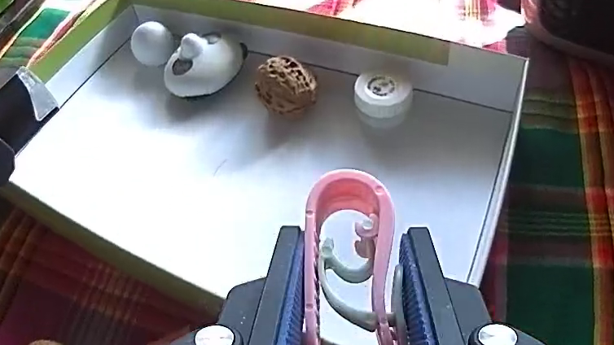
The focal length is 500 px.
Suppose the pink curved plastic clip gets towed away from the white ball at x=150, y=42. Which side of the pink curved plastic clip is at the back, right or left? left
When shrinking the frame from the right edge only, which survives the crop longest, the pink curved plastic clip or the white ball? the white ball
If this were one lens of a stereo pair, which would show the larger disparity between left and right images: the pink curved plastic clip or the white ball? the pink curved plastic clip
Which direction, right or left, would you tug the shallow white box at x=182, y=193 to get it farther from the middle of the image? left
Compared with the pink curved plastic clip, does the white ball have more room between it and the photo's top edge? no
